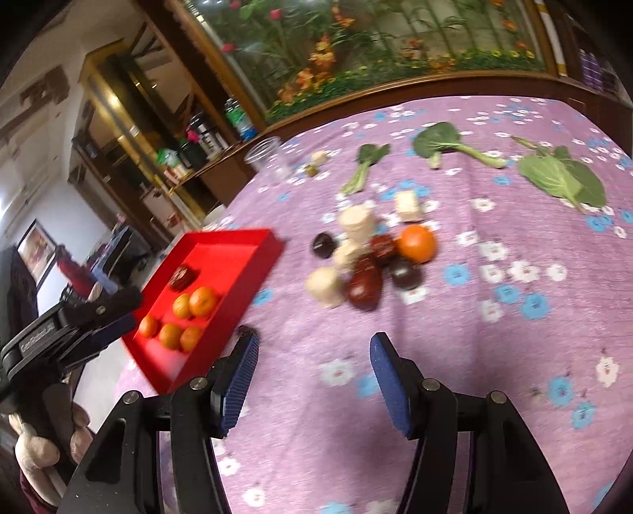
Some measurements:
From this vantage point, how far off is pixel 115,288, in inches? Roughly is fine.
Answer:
Roughly 102 inches.
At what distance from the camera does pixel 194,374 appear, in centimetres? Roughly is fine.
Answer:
Roughly 21 centimetres.
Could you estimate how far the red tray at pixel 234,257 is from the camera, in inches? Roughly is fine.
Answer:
Roughly 14 inches.
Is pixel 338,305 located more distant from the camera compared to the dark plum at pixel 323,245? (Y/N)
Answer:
N.
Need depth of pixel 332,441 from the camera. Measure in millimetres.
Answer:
Roughly 136 millimetres.
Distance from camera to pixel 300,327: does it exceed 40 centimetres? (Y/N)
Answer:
N.
